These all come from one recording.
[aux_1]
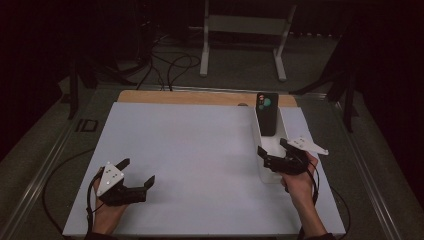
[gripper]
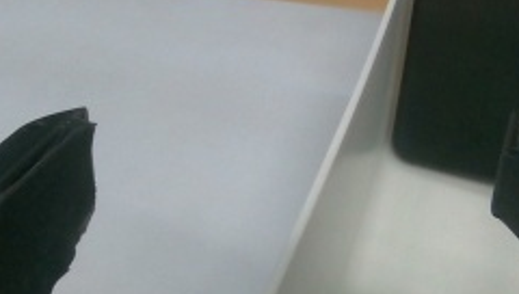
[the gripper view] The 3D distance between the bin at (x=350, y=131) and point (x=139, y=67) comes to 0.24 m.
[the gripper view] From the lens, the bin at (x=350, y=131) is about 0.18 m away.
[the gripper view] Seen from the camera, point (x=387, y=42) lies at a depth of 0.22 m.
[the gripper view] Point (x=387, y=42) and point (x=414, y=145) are 0.07 m apart.
